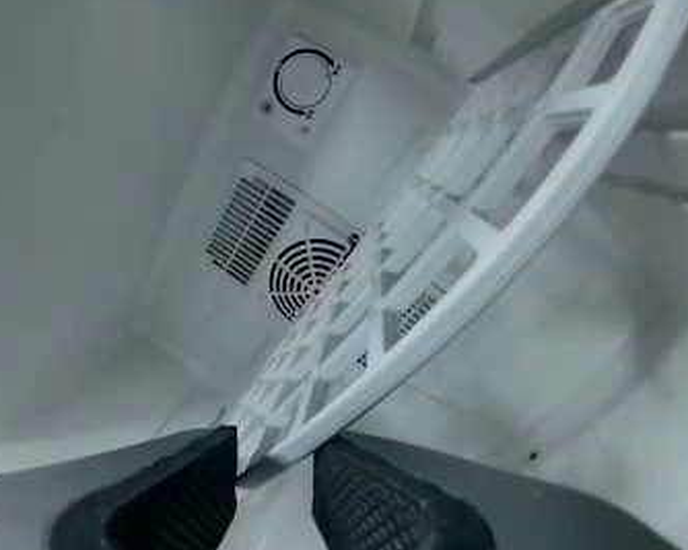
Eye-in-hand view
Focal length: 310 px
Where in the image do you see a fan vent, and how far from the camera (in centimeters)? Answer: (293, 260), 24 centimetres
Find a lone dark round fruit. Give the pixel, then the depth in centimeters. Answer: lone dark round fruit not visible
